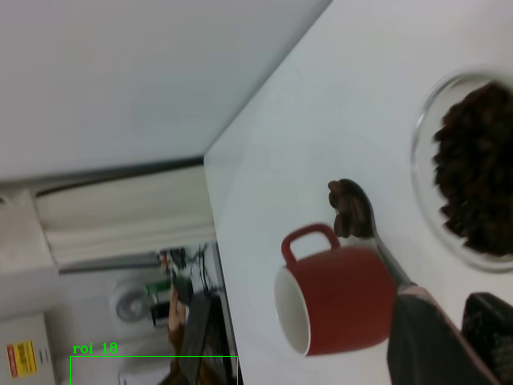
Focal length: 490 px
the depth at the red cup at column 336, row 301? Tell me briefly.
Approximately 38.7 cm.

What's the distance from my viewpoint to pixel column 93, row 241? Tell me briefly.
Looks like 98.3 cm.

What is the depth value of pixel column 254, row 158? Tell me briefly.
72.9 cm.

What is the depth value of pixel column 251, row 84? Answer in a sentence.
Pixel column 251, row 84 sits about 67.6 cm away.

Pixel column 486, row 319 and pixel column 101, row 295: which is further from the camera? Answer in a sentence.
My answer is pixel column 101, row 295.

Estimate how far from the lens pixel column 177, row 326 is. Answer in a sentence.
The camera is 244.8 cm from pixel column 177, row 326.

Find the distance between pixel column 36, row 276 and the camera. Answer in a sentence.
Its depth is about 260.6 cm.

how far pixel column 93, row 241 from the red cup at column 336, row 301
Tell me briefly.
Approximately 70.9 cm.

